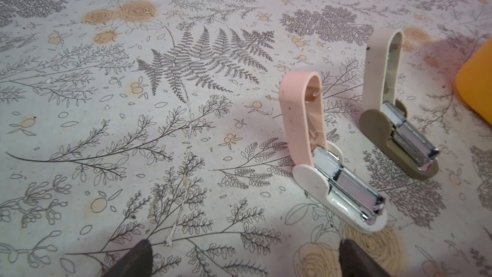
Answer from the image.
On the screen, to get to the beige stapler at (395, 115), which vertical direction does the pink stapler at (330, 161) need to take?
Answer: up
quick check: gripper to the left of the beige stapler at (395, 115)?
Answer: yes
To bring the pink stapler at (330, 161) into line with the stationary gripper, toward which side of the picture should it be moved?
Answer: left
